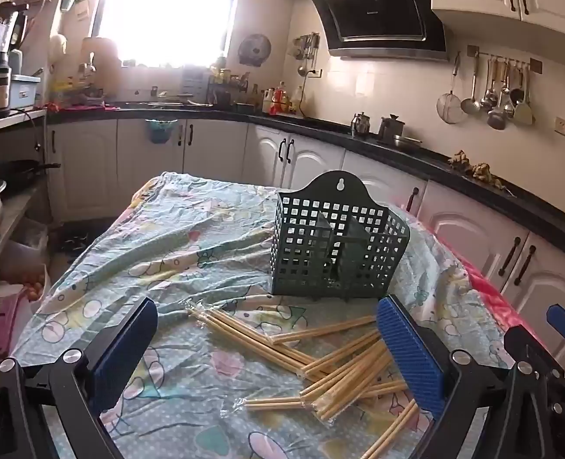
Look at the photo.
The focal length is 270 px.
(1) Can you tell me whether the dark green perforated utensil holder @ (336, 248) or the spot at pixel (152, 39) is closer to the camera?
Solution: The dark green perforated utensil holder @ (336, 248).
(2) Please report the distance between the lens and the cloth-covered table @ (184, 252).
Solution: Roughly 398 mm.
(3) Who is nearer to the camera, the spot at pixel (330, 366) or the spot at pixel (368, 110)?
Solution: The spot at pixel (330, 366).
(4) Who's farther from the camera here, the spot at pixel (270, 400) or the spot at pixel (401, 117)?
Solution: The spot at pixel (401, 117).
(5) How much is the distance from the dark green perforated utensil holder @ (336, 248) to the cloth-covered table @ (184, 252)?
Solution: Roughly 229 mm.
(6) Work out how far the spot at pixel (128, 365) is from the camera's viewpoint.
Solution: Roughly 72 mm.
